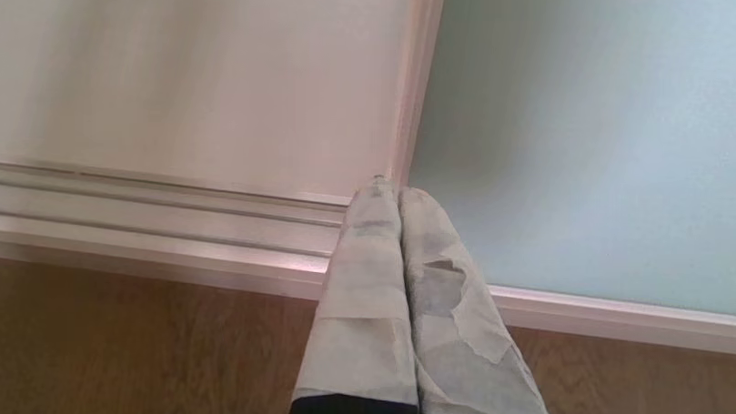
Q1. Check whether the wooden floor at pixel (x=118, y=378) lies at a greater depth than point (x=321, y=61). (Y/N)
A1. N

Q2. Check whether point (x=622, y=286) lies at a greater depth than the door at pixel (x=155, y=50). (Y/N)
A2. N

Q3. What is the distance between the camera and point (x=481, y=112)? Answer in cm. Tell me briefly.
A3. From the lens, point (x=481, y=112) is about 41.2 centimetres away.

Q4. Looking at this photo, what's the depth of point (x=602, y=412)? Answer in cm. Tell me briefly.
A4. From the lens, point (x=602, y=412) is about 71.6 centimetres away.

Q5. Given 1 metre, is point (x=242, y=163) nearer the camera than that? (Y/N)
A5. Y

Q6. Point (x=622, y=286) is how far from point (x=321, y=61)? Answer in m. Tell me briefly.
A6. As the crow flies, point (x=321, y=61) to point (x=622, y=286) is 0.476 metres.

